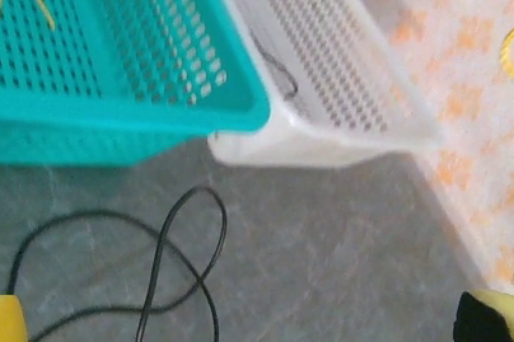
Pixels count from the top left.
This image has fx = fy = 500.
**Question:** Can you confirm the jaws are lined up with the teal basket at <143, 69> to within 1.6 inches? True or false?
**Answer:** false

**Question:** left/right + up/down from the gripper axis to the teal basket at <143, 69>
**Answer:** 2.9 inches left / 2.0 inches down

